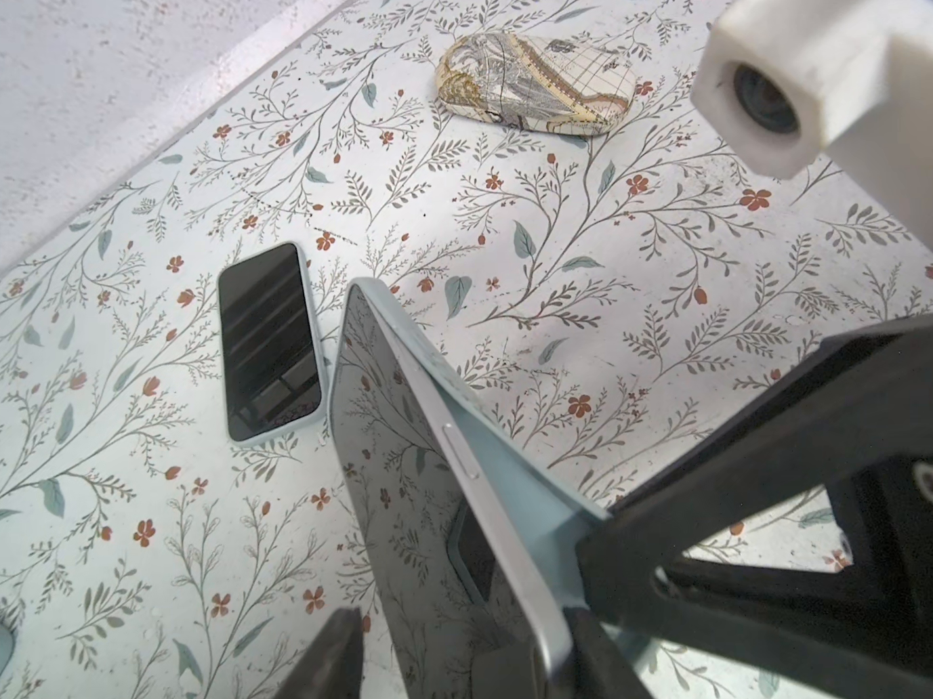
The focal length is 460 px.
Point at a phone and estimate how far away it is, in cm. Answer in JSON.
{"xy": [274, 372], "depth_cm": 31.7}
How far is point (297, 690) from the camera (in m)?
0.07
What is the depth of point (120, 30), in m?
0.42
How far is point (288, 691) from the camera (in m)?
0.07
